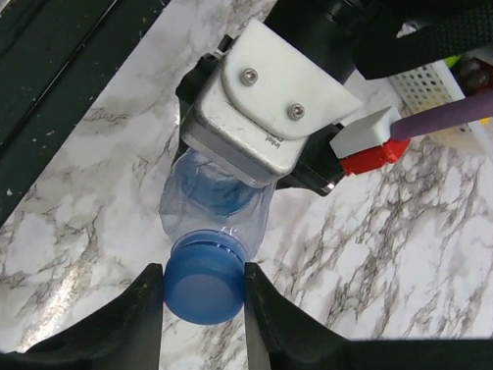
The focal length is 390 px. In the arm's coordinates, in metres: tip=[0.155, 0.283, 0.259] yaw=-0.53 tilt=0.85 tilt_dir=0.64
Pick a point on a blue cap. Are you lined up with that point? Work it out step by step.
Blue cap: at (203, 281)
Spot straight below the gripper: (204, 272)
Gap right in the image ≈ -0.004 m
Gap up in the image ≈ -0.001 m
Image right, in the arm's axes = (cos(yaw), sin(yaw)) = (cos(-0.53), sin(-0.53)) = (0.863, -0.506)
Image up, in the arm's axes = (-sin(yaw), cos(yaw)) = (0.506, 0.863)
Move = gap right · image right + gap up · image up = -0.004 · (0.863, -0.506) + (-0.001) · (0.506, 0.863) = (-0.004, 0.001) m
Target = tip + move = (0.155, 0.283) + (-0.004, 0.001) = (0.151, 0.284) m
Distance to move = √((-0.004)² + 0.001²) = 0.004 m
Lined up (within 0.02 m)? 0.004 < 0.02, so yes
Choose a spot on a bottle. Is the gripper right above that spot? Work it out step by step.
Bottle: at (214, 215)
Spot straight below the gripper: (204, 272)
Gap right in the image ≈ 0.018 m
Gap up in the image ≈ 0.019 m
Image right, in the arm's axes = (cos(yaw), sin(yaw)) = (cos(-0.53), sin(-0.53)) = (0.863, -0.506)
Image up, in the arm's axes = (-sin(yaw), cos(yaw)) = (0.506, 0.863)
Move = gap right · image right + gap up · image up = 0.018 · (0.863, -0.506) + 0.019 · (0.506, 0.863) = (0.025, 0.007) m
Target = tip + move = (0.155, 0.283) + (0.025, 0.007) = (0.180, 0.290) m
Distance to move = √(0.025² + 0.007²) = 0.026 m
Lined up (within 0.02 m)? 0.026 ≥ 0.02, so no
